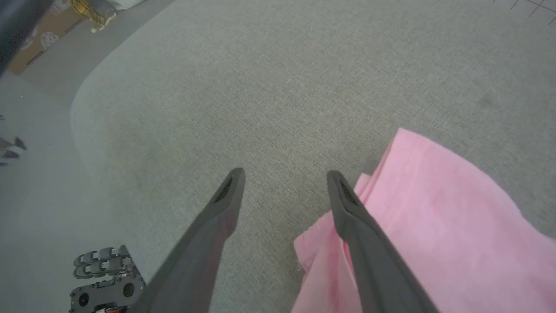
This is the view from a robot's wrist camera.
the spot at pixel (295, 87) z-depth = 211 mm
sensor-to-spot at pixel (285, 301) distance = 152 mm
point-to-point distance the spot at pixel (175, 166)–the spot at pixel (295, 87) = 143 mm
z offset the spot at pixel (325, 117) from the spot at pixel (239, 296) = 31 mm
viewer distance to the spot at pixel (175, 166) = 214 mm
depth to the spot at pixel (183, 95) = 243 mm
